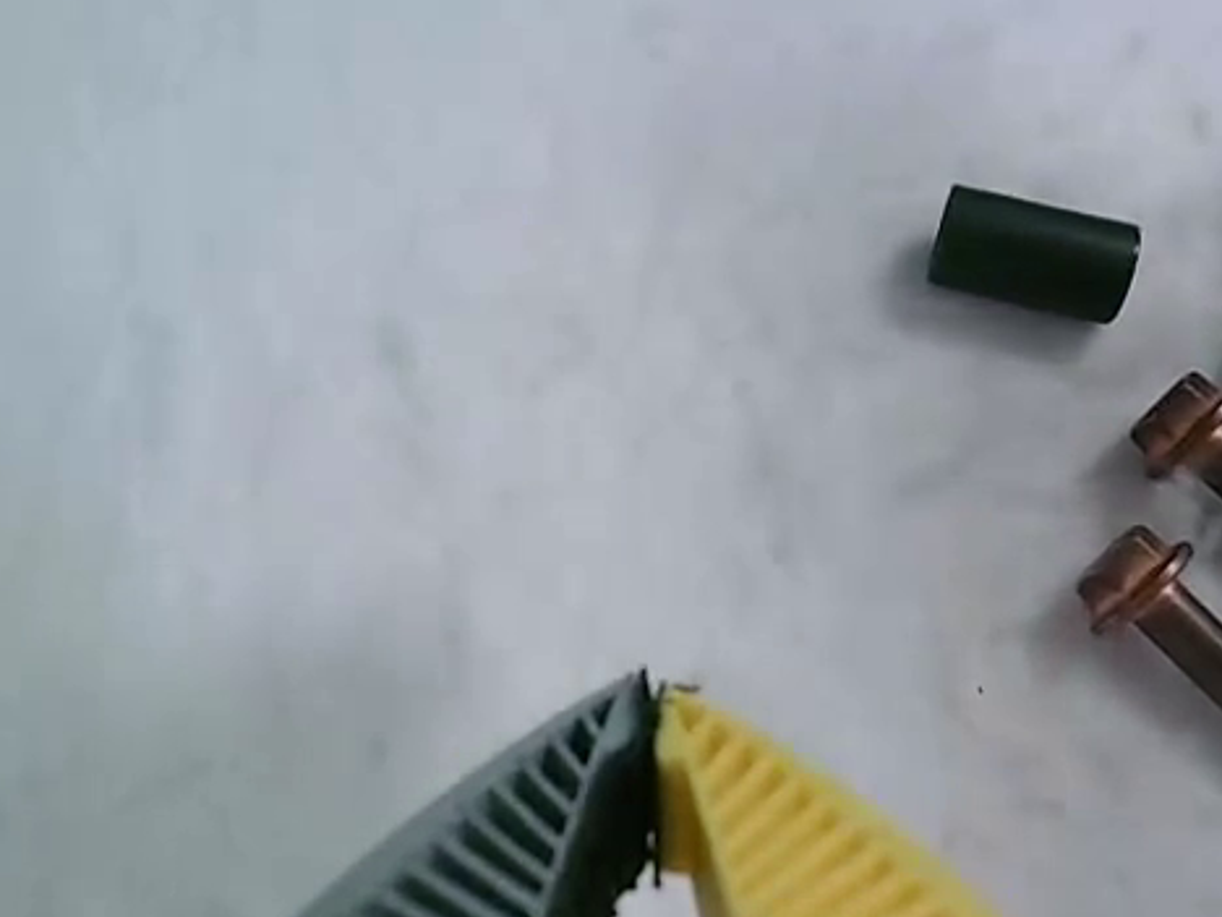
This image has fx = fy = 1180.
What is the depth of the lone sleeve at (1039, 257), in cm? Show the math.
Physical size ≈ 3.1 cm
Edge pixels: (937, 234), (1131, 278)
Size in the image = sqrt((1131 - 937)^2 + (278 - 234)^2) = 199 px
Distance = focal length * physical size / size in the image = 1180 * 3.1 / 199 = 18.4 cm
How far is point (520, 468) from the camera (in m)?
0.187
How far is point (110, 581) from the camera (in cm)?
18.0
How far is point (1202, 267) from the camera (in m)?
0.202
